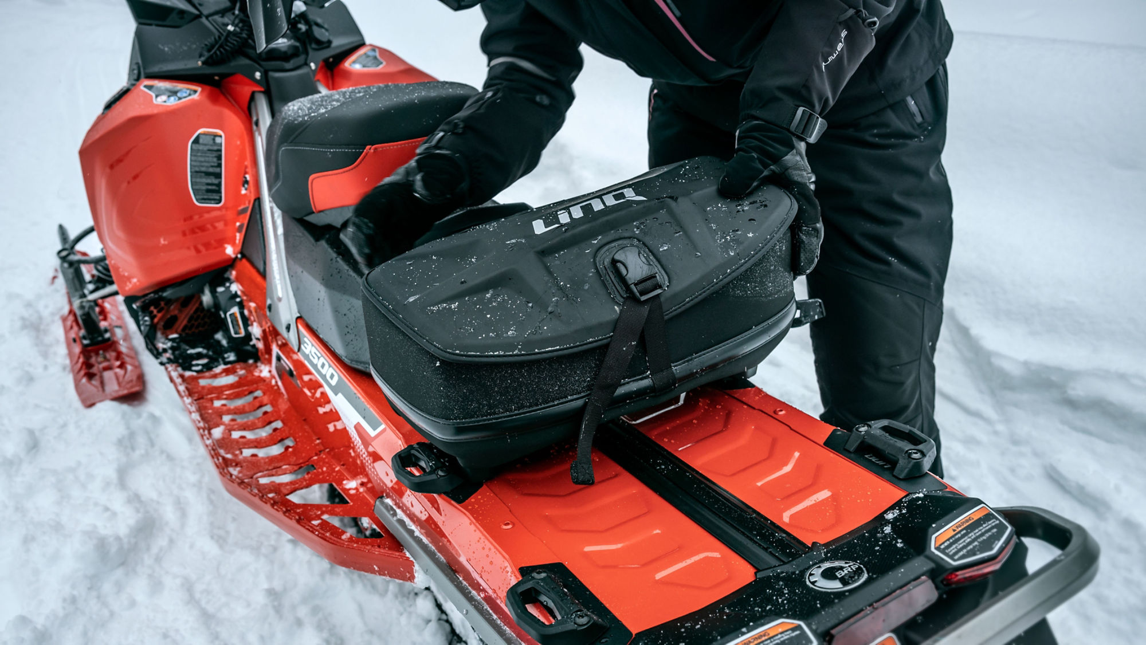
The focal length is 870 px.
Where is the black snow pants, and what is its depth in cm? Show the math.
Location: (858, 243)
Opposite edges: (741, 85), (941, 473)
Size in pixels = √((941 - 741)² + (473 - 85)²) = 437 px
True size ≈ 59.5 cm
Distance = focal length × true size / size in pixels = 870 × 59.5 / 437 = 118.5 cm
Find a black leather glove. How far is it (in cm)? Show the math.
Location: (783, 172)
Opposite edges: (744, 122), (818, 259)
Size in pixels = √((818 - 744)² + (259 - 122)²) = 156 px
True size ≈ 17.1 cm
Distance = focal length × true size / size in pixels = 870 × 17.1 / 156 = 95.4 cm
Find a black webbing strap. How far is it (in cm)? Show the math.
Location: (617, 368)
Opposite edges: (574, 482), (659, 297)
Size in pixels = √((659 - 574)² + (482 - 297)²) = 204 px
True size ≈ 20.1 cm
Distance = focal length × true size / size in pixels = 870 × 20.1 / 204 = 85.7 cm
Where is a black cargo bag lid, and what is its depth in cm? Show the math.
Location: (570, 263)
Opposite edges: (388, 315), (794, 201)
Size in pixels = √((794 - 388)² + (315 - 201)²) = 422 px
True size ≈ 42.4 cm
Distance = focal length × true size / size in pixels = 870 × 42.4 / 422 = 87.4 cm
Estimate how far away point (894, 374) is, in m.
1.207
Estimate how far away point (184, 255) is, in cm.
153.5
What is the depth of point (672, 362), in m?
0.896
